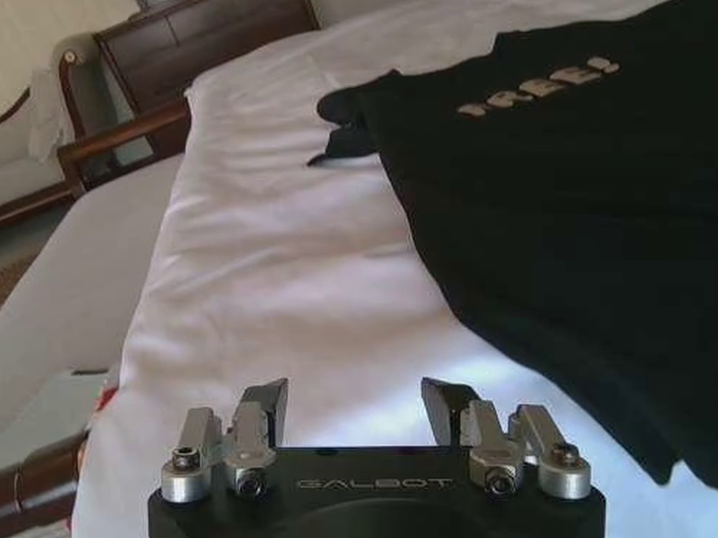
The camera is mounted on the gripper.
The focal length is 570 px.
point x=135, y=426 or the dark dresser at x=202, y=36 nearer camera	Point x=135, y=426.
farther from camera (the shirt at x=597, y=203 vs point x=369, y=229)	Point x=369, y=229.
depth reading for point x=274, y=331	14.8 inches.
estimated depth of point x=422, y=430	11.3 inches.
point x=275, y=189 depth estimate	24.3 inches.
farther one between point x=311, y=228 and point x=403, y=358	Point x=311, y=228.
